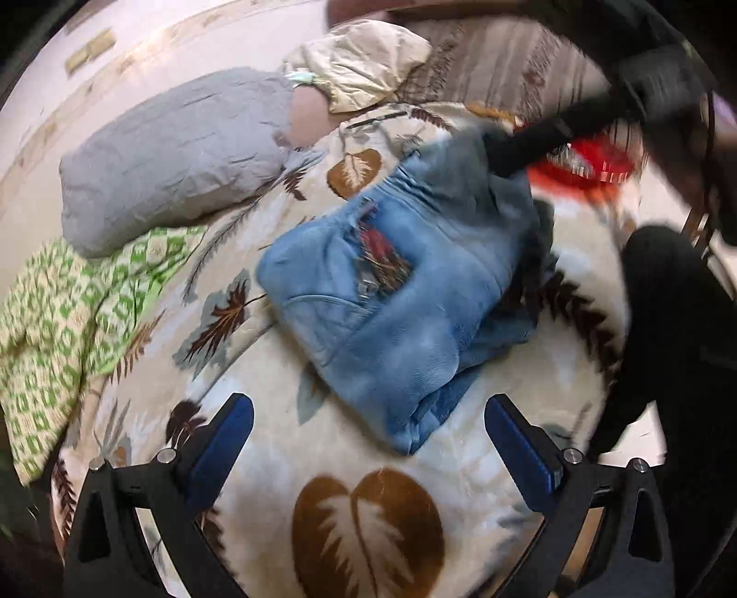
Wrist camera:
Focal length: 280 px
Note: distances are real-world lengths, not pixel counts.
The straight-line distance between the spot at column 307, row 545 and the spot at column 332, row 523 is 2.6 centimeters.
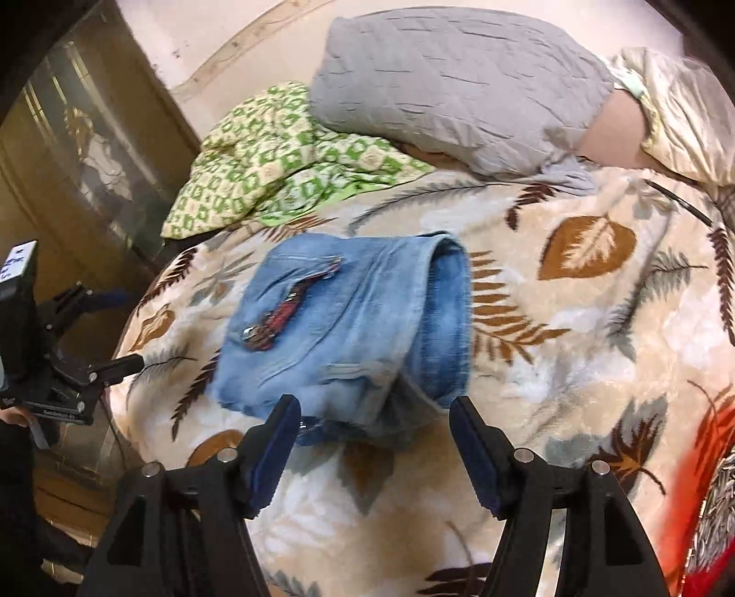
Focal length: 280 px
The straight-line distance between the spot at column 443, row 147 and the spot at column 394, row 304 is 33.6 centimeters.
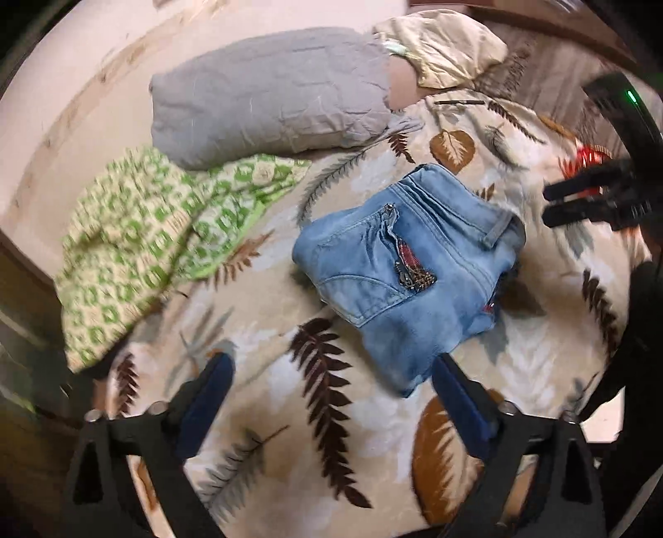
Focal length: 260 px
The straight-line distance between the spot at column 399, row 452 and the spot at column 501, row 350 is 14.2 centimeters.
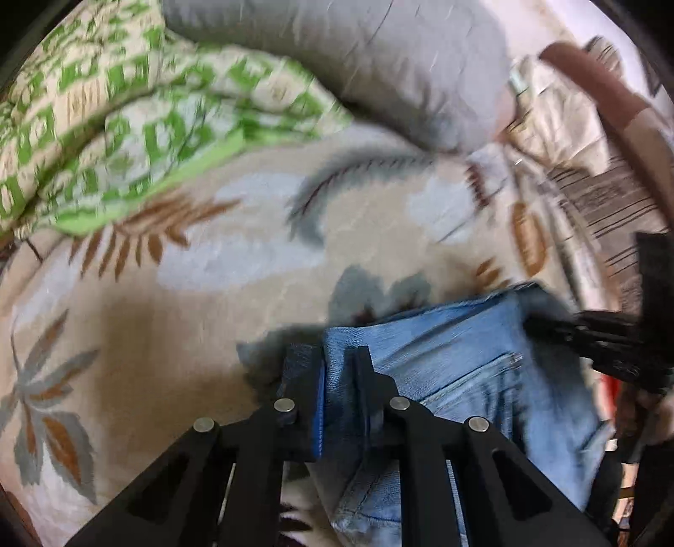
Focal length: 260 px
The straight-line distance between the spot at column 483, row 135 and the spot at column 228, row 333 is 38.5 centimeters.
